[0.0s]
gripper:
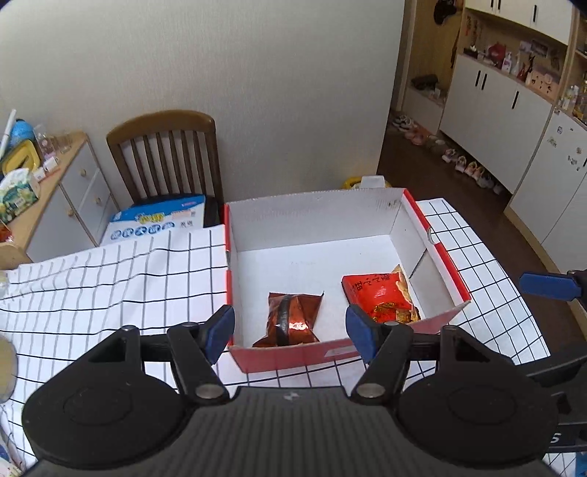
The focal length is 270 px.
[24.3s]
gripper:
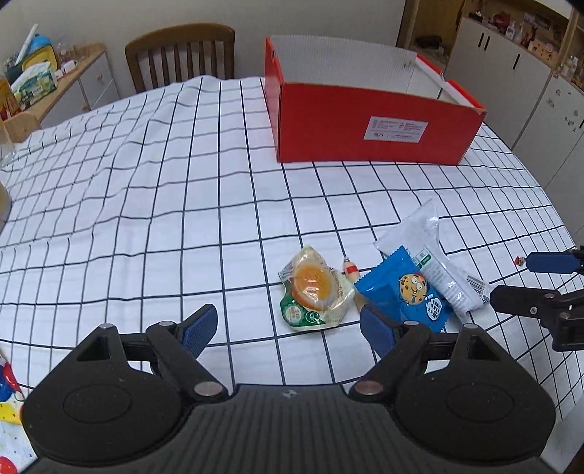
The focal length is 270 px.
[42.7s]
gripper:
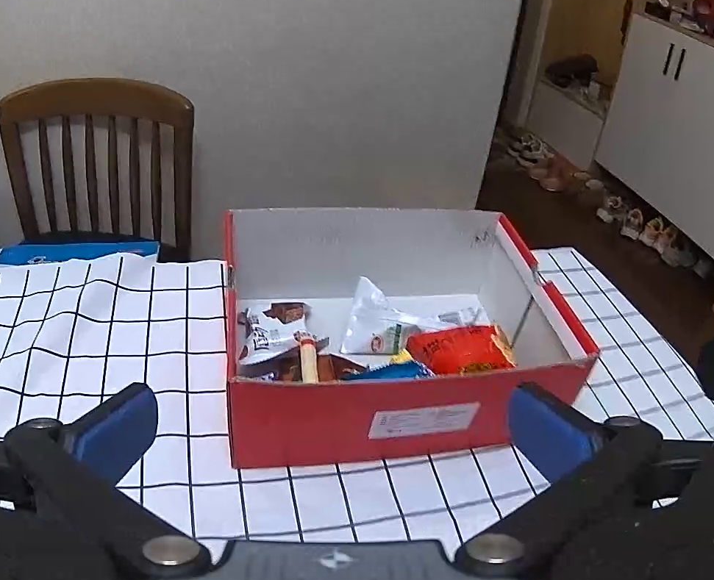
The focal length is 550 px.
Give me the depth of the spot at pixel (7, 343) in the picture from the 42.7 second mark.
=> 45.4 cm.
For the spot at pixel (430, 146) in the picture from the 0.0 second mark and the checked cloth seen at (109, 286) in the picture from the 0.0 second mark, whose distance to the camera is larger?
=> The spot at pixel (430, 146) in the picture from the 0.0 second mark.
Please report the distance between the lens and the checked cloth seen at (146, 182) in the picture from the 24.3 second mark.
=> 29.4 cm.
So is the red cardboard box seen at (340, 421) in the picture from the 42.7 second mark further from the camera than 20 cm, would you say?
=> Yes.
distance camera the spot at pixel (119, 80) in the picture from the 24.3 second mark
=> 82.5 cm.
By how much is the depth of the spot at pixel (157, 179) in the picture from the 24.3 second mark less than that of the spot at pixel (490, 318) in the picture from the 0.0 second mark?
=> 6.4 cm.
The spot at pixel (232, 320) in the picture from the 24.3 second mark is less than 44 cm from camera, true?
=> Yes.
